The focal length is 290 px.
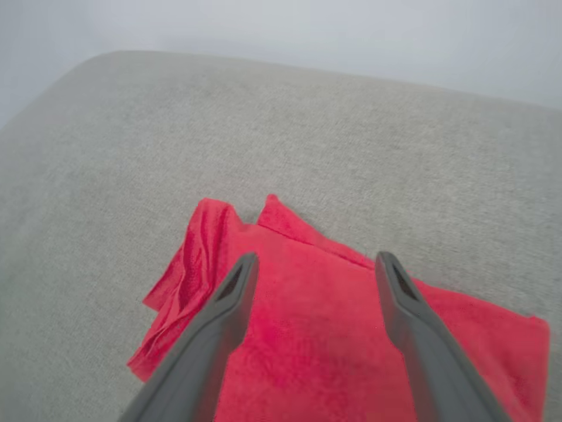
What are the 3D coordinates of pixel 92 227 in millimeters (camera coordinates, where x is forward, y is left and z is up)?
(308, 189, -16)

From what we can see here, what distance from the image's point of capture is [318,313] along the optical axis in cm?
16.6

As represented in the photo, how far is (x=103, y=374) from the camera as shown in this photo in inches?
9.20

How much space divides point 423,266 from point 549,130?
197 mm

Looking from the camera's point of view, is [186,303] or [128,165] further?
[128,165]

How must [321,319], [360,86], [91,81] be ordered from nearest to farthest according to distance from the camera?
1. [321,319]
2. [360,86]
3. [91,81]

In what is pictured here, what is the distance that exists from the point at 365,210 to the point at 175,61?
1.379 ft

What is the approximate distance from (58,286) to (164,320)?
0.172 metres

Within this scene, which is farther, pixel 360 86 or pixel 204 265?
pixel 360 86

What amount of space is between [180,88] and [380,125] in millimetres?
288

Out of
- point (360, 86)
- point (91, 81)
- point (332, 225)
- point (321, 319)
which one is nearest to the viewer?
point (321, 319)

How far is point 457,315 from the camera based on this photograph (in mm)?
157

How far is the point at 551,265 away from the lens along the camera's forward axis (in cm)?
18.2

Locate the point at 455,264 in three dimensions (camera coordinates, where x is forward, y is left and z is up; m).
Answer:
(0.197, -0.126, -0.038)

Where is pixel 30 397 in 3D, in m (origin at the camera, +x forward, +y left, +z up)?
(0.251, 0.210, -0.157)

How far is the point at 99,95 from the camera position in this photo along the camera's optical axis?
1.547 feet

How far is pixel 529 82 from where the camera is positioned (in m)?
0.380

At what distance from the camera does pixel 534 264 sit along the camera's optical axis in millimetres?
185

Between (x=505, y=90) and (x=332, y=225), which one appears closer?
(x=332, y=225)

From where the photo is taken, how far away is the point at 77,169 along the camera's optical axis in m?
0.367

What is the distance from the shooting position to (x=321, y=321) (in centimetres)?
16.4

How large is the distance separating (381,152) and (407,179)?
0.041 m

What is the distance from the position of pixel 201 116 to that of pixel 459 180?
296 millimetres
